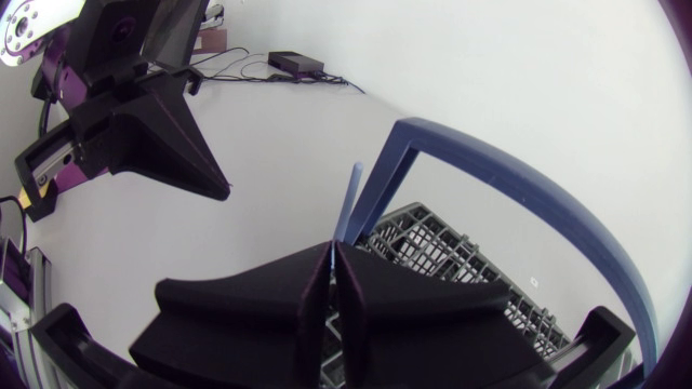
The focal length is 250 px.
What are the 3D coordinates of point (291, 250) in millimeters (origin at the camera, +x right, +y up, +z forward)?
(-52, -80, 278)

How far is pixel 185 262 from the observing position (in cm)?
23.1

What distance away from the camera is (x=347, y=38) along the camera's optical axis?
78.0 cm

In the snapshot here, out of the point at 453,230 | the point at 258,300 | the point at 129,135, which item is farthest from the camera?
the point at 453,230

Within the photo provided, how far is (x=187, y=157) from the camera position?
112 millimetres

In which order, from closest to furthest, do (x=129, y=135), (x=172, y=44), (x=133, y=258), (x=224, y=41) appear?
(x=129, y=135), (x=133, y=258), (x=172, y=44), (x=224, y=41)

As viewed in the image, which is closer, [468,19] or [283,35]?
[468,19]

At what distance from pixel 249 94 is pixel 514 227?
725mm

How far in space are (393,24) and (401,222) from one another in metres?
0.697

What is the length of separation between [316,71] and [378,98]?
10.10 inches

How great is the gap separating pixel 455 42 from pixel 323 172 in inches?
19.55

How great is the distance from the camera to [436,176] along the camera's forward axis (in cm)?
46.6

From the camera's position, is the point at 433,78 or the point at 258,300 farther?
the point at 433,78

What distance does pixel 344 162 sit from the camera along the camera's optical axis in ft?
1.451

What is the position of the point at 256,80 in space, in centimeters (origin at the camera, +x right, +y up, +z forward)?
(-26.0, 33.4, 72.9)

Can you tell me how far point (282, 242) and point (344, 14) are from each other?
0.834 meters

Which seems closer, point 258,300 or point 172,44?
point 258,300

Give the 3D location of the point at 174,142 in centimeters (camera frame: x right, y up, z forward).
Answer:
(-8.5, 2.1, 10.8)

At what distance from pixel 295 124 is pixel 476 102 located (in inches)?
17.99

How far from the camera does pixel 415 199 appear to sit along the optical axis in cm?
39.6

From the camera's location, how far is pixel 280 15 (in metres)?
1.015

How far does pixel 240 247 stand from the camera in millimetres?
265

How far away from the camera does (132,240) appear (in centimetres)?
22.6
